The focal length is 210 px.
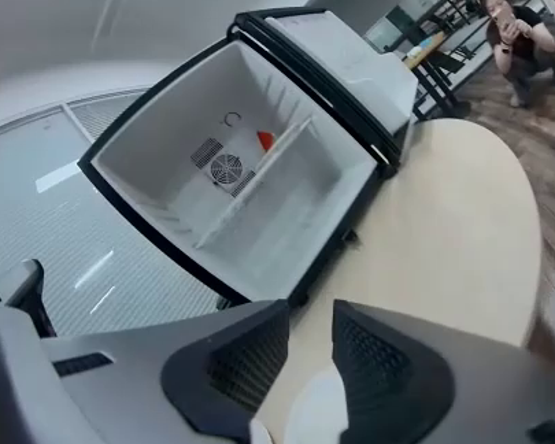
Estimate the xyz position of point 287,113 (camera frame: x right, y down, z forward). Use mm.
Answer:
(18, -263, 461)

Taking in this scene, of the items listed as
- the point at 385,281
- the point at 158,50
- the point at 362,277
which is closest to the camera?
the point at 385,281

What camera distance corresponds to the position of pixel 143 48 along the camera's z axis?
5.828 feet

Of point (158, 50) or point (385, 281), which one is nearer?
point (385, 281)

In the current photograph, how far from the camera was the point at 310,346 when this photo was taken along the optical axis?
303mm

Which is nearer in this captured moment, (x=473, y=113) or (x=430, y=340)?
(x=430, y=340)

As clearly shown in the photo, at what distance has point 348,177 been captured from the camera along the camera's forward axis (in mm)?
486

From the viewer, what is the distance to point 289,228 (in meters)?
0.584

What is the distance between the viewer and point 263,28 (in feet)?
1.043

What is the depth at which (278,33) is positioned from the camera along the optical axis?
321mm

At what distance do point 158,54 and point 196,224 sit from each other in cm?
267.8

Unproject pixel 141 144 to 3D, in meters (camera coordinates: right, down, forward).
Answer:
(-0.280, -0.150, 0.375)

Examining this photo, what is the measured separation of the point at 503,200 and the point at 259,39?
19.55 inches

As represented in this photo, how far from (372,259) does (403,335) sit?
0.882ft

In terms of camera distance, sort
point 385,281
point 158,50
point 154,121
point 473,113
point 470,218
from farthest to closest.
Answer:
point 158,50 > point 473,113 > point 154,121 > point 385,281 > point 470,218

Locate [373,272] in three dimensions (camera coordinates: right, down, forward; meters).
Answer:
(0.144, 0.079, 0.292)

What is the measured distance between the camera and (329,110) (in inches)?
15.60

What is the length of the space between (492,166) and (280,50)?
421mm

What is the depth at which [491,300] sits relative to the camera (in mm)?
120

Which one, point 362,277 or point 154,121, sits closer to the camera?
point 362,277

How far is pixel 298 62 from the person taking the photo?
0.336 metres

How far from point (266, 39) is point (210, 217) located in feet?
1.422

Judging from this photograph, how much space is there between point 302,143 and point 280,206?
18.5cm
